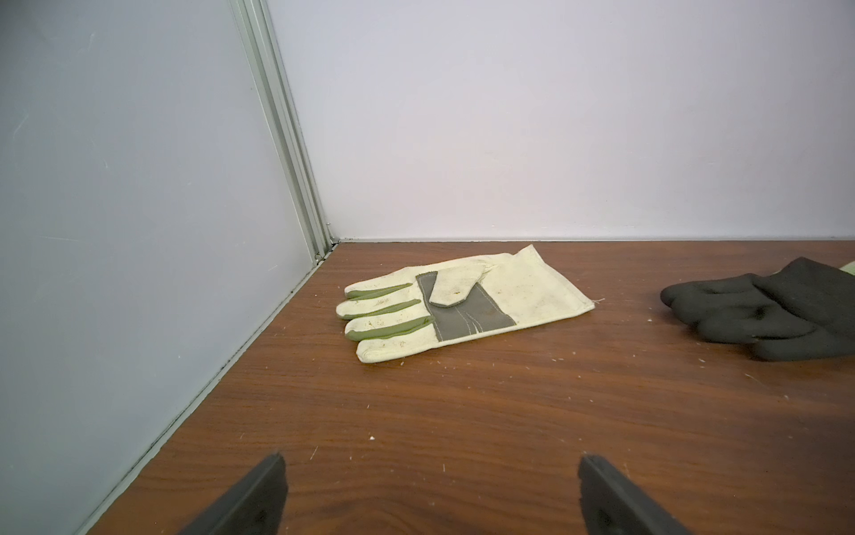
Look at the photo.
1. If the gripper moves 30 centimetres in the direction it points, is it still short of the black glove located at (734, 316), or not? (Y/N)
N.
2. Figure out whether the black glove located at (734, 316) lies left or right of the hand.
From what I can see, right.
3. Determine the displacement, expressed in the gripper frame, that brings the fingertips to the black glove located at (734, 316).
It's 26.2 centimetres right, 4.5 centimetres down and 15.7 centimetres forward.
